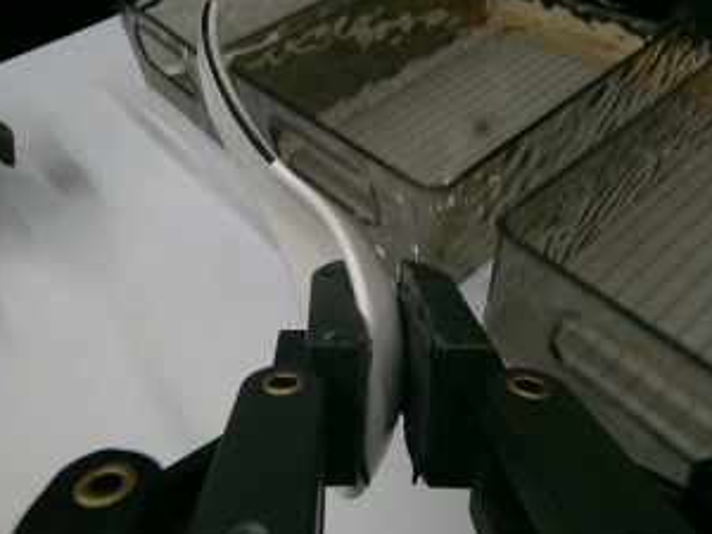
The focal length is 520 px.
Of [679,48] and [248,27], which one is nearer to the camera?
[679,48]

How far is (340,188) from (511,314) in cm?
10.1

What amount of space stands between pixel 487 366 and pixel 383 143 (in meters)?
0.285

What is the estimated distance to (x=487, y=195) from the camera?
228 mm

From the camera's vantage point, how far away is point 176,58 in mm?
327

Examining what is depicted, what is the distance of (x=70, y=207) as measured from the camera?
1.088 ft

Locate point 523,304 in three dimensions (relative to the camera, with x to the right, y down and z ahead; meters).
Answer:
(0.063, 0.014, 0.199)

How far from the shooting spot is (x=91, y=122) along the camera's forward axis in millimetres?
396

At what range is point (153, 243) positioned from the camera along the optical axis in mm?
304

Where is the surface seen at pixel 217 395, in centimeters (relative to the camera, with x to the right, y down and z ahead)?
(-6.5, 6.0, 23.6)

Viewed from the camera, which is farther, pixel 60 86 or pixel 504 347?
pixel 60 86

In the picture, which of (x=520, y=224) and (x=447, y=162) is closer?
(x=520, y=224)

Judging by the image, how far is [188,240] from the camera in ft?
0.992

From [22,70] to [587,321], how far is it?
52.7 cm

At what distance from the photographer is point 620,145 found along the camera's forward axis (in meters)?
0.222

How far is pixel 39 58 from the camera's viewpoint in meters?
0.477

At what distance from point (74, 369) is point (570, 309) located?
0.230 metres
